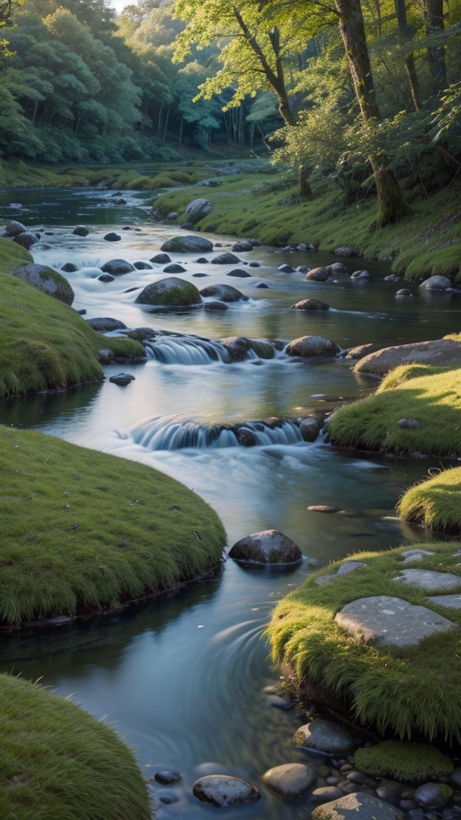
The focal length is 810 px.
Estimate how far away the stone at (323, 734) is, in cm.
479.3
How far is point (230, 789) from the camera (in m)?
4.344
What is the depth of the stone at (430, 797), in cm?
424.2
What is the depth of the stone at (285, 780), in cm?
444.1
